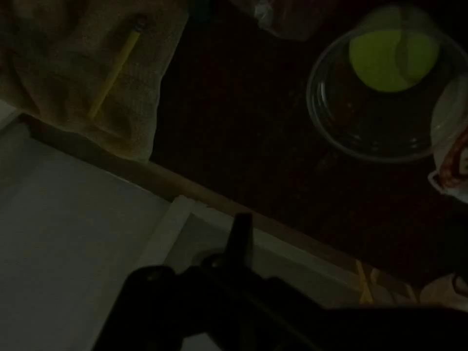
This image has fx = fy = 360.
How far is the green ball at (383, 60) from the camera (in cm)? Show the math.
Physical size ≈ 7.1 cm
Opposite edges: (349, 60), (436, 60)
Apparent size = 436 − 349 = 87 px
Distance = focal length × physical size / apparent size = 360 × 7.1 / 87 = 29.4 cm
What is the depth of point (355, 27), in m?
0.289
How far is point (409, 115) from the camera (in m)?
0.342
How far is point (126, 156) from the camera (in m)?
0.474
